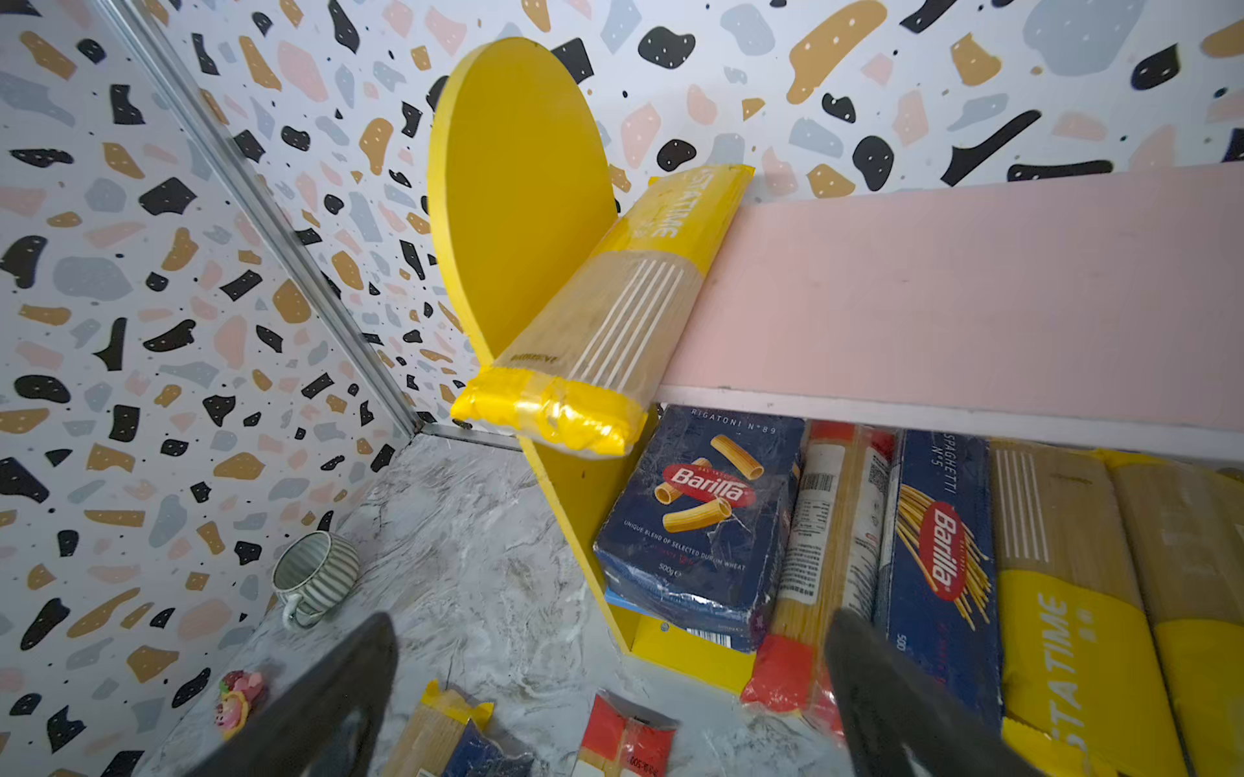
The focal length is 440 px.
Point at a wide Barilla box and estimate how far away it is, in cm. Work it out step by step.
Location: (707, 512)
Opposite edges: (615, 503), (786, 538)
Size in pixels = √((786 − 615)² + (538 − 503)²) = 175 px
Actual size ≈ 14.7 cm
Depth = focal length × actual size / size in pixels = 440 × 14.7 / 175 = 37.0 cm
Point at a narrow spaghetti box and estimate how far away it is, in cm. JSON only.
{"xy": [943, 559], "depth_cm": 33.2}
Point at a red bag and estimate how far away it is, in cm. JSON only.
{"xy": [828, 538], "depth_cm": 36.8}
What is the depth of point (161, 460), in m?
0.59
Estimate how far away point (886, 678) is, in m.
0.07
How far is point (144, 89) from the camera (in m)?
0.55
